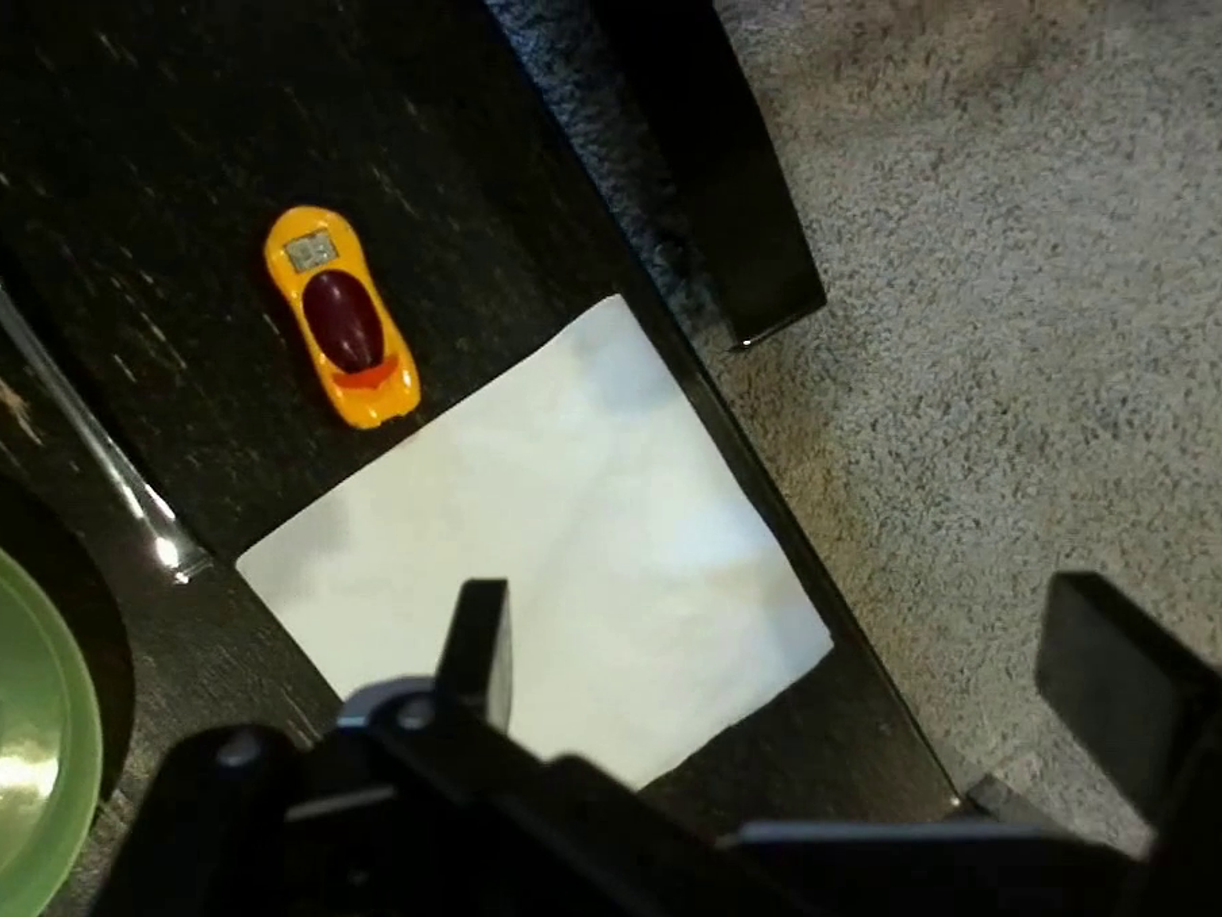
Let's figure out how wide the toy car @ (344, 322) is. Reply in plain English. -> Just about 1.1in.
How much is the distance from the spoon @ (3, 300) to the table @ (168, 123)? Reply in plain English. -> Close to 3.0in.
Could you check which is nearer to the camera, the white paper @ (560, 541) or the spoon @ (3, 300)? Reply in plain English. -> It looks like the spoon is nearer.
